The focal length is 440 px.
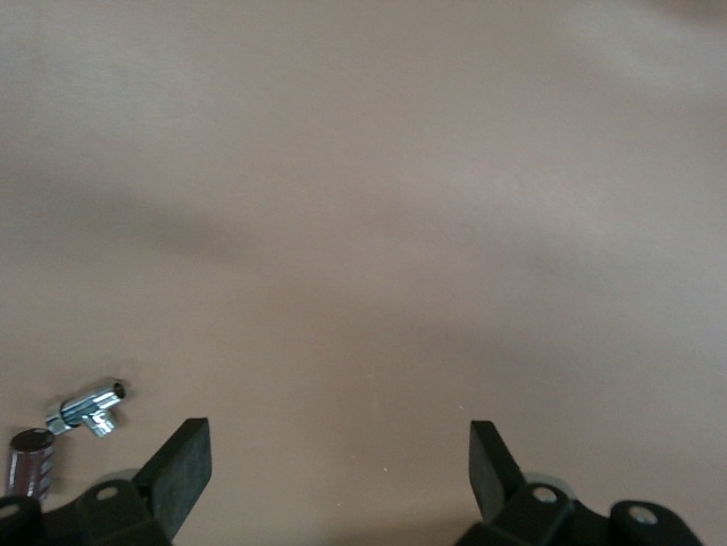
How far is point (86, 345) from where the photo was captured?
35.8 cm

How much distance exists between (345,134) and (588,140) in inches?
7.89

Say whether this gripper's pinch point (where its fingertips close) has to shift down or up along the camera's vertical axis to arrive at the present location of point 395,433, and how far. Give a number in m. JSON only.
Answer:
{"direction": "down", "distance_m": 0.086}

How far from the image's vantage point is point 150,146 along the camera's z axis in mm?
322

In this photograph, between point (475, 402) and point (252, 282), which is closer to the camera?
point (252, 282)

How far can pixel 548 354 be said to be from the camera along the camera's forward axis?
0.413m

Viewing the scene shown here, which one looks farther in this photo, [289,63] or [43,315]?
[43,315]

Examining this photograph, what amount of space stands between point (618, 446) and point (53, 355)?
21.25 inches

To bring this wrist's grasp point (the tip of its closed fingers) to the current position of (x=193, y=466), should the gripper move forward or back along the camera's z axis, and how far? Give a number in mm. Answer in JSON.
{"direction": "back", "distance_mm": 26}

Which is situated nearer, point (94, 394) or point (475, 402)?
point (94, 394)

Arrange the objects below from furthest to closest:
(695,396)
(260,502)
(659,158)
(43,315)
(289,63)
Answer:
(695,396) → (260,502) → (659,158) → (43,315) → (289,63)

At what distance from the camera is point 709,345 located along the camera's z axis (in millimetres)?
433

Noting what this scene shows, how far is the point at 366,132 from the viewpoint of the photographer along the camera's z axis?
33.7 centimetres

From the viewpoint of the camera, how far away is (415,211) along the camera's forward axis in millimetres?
359

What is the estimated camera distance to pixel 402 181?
1.153 ft

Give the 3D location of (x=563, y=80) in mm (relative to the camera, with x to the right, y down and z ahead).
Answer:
(155, -156, 344)

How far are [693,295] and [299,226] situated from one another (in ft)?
1.226

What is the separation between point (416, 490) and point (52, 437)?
333 mm

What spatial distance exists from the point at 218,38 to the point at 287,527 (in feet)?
1.428

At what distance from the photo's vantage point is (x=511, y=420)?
0.429m

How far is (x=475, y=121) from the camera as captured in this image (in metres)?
0.345

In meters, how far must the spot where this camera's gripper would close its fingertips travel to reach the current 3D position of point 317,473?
0.287

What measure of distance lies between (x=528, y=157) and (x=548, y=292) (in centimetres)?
12.1

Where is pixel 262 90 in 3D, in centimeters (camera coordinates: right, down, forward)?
(-7.6, -13.7, 32.1)

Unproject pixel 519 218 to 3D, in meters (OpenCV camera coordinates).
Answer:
(0.129, -0.050, 0.372)

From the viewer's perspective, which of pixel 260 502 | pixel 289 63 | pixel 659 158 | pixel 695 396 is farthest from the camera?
pixel 695 396

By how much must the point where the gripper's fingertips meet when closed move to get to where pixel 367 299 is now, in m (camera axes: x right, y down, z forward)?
(0.011, -0.044, 0.212)
